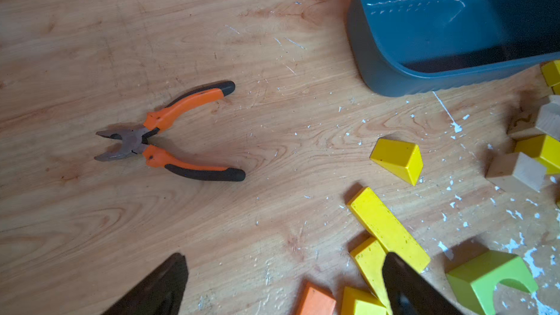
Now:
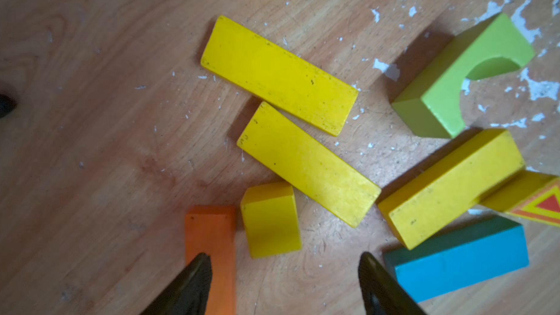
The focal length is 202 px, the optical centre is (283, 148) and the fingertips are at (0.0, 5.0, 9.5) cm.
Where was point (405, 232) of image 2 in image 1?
out of view
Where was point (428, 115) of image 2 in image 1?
[473, 295]
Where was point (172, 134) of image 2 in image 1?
[313, 230]
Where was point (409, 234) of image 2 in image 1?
out of view
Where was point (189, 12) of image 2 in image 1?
[346, 172]
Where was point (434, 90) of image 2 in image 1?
[478, 282]
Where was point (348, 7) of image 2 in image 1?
[429, 206]
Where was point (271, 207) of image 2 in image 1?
[372, 309]
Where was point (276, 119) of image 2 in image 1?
[381, 253]
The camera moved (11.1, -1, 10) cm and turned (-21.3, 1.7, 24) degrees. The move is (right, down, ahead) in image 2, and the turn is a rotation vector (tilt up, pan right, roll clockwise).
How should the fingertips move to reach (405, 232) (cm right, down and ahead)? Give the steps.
In image 1: out of view, so can't triangulate
Estimated depth ≈ 12.9 cm
Right of the camera ≈ 7.8 cm
Down from the camera ≈ 5.0 cm
Offset = (right, down, depth) − fingertips = (7.8, 5.0, 12.9) − (0.0, 5.0, 9.5) = (7.8, 0.0, 3.4) cm
Would the fingertips close on that exact spot? no
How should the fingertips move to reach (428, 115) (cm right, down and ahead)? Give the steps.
In image 1: (473, 295)
Lens distortion: small
Without the rotation = (473, 295) rotated by (21.3, -1.7, -24) degrees = (466, 129)
Parallax in x = 466 − 428 = 38 px
Pixels from centre = 466 − 283 = 183 px
Depth = (focal length × move right − pixels from centre × move ahead) ÷ parallax = (202 × 11.1 − 183 × 10) ÷ 38 = (2242.2 − 1830) ÷ 38 = 412.2 ÷ 38 = 10.8 cm
Right of the camera = (x − centre x) × depth ÷ focal length = (428 − 283) × 10.8 ÷ 202 = 7.8 cm
Down from the camera = (y − centre y) × depth ÷ focal length = (115 − 148) × 10.8 ÷ 202 = -1.8 cm
Offset = (right, down, depth) − fingertips = (7.8, -1.8, 10.8) − (0.0, 5.0, 9.5) = (7.8, -6.8, 1.3) cm
Would the fingertips close on that exact spot? no
